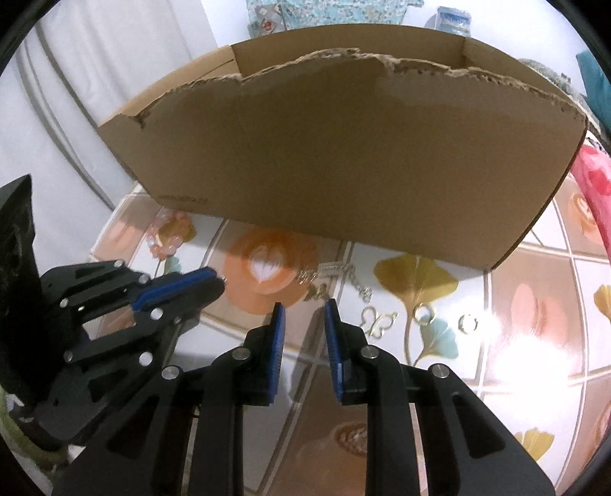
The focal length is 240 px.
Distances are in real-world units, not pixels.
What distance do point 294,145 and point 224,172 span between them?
52 millimetres

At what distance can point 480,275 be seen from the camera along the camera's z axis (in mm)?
114

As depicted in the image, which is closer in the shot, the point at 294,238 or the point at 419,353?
the point at 419,353

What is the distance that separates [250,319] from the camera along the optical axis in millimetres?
133

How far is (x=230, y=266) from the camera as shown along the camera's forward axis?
6.09 inches

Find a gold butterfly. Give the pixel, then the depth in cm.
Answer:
(317,292), 13.4 cm

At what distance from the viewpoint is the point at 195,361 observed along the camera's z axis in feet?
0.409

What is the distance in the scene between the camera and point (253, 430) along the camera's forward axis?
0.325ft

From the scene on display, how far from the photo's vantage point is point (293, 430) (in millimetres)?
97

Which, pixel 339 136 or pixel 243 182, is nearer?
pixel 339 136

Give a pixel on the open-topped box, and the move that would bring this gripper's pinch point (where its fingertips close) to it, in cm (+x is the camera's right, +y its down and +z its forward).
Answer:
(344, 153), offset (1.5, -7.6, -4.2)

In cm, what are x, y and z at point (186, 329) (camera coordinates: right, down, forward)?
(-7.7, 5.1, 13.7)

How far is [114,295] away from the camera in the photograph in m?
0.103

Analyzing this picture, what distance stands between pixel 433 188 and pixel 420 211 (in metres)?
0.016

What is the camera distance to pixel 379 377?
64 mm

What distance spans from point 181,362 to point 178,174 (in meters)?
0.127

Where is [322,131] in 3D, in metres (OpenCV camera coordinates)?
(0.008, -0.046, 0.081)

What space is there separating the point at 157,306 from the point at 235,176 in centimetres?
8.5

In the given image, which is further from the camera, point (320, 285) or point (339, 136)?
point (320, 285)
